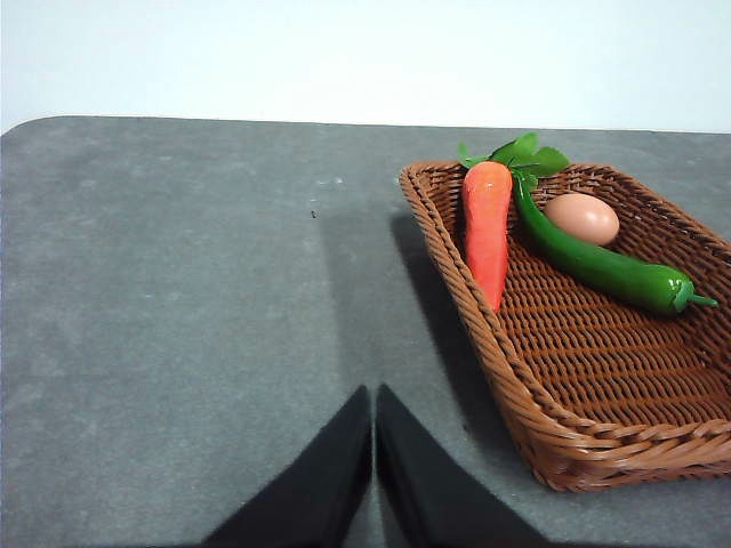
Report the longest visible dimension of the brown egg. Give it in cm. A rough figure will do. Digits only. 6
What is the depth value of the carrot? Give it in cm. A rough figure will do. Digits only. 39
Distance of the green pepper from the lens? Give it in cm. A rough figure will do. Digits only. 33
depth of the brown wicker basket
Give it in cm. A rough figure will do. Digits only. 29
